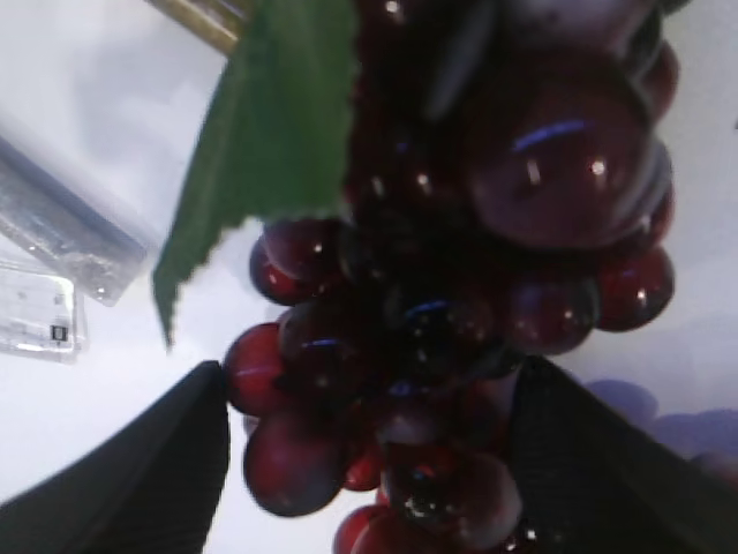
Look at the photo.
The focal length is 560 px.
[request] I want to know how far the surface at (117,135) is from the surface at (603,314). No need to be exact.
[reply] 12 cm
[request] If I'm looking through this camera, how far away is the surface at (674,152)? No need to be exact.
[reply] 12 cm
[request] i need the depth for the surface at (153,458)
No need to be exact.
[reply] 8 cm
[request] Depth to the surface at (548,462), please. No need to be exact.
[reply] 10 cm
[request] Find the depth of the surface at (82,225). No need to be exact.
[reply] 15 cm
